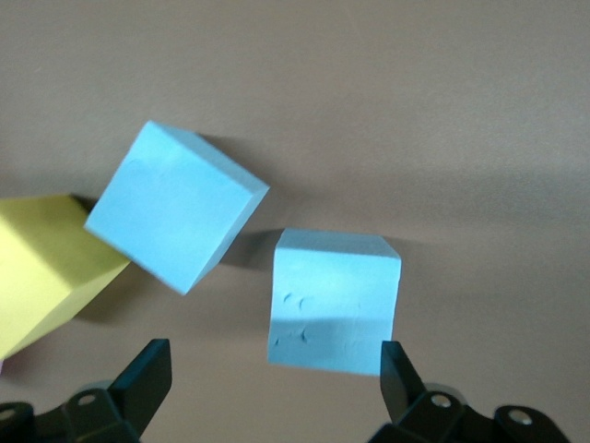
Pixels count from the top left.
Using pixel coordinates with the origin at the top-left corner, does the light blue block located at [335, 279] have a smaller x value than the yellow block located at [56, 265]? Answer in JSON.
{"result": "no"}
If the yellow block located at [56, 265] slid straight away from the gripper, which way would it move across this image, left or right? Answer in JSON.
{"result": "left"}
